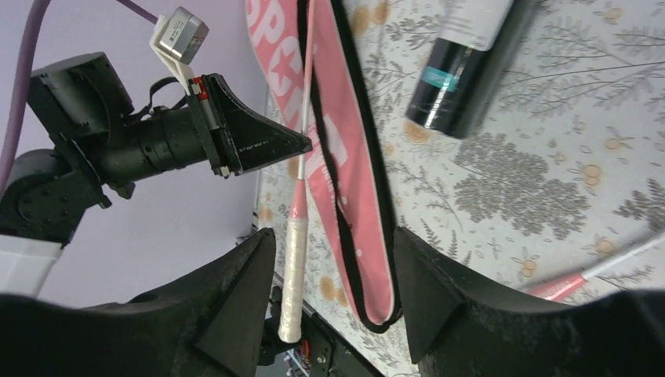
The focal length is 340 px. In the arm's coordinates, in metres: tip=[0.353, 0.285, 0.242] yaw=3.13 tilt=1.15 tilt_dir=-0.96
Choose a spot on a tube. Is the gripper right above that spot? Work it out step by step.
Tube: pixel (470, 64)
Where the gripper would land: (549, 205)
Gap right in the picture ≈ -0.039 m
Gap up in the picture ≈ 0.119 m
Picture right, in the arm's axes = (cos(yaw), sin(yaw)) = (cos(3.13), sin(3.13)) = (-1.000, 0.012)
Picture up, in the arm's axes = (-sin(yaw), cos(yaw)) = (-0.012, -1.000)
Move = gap right × picture right + gap up × picture up = -0.039 × (-1.000, 0.012) + 0.119 × (-0.012, -1.000) = (0.038, -0.119) m
Goal = tip + move = (0.353, 0.285) + (0.038, -0.119) = (0.391, 0.166) m
Distance to move = √(0.038² + (-0.119)²) = 0.125 m
Lined up (within 0.02 m)? 0.125 ≥ 0.02, so no
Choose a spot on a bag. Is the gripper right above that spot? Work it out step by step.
Bag: pixel (346, 157)
Where the gripper would land: (549, 205)
Gap right in the picture ≈ -0.255 m
Gap up in the picture ≈ 0.053 m
Picture right, in the arm's axes = (cos(yaw), sin(yaw)) = (cos(3.13), sin(3.13)) = (-1.000, 0.012)
Picture up, in the arm's axes = (-sin(yaw), cos(yaw)) = (-0.012, -1.000)
Move = gap right × picture right + gap up × picture up = -0.255 × (-1.000, 0.012) + 0.053 × (-0.012, -1.000) = (0.254, -0.056) m
Goal = tip + move = (0.353, 0.285) + (0.254, -0.056) = (0.607, 0.229) m
Distance to move = √(0.254² + (-0.056)²) = 0.260 m
Lined up (within 0.02 m)? 0.260 ≥ 0.02, so no
